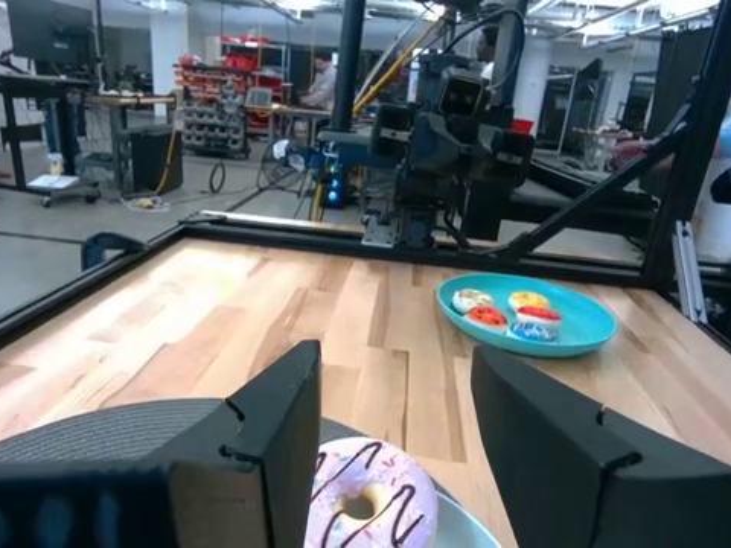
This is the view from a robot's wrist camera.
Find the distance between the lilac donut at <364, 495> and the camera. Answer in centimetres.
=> 26
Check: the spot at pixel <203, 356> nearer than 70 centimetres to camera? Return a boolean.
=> true
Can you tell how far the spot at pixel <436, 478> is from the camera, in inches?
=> 13
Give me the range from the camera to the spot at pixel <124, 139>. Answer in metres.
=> 3.53
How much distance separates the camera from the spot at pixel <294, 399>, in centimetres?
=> 8
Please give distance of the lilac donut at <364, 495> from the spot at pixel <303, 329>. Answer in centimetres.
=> 23
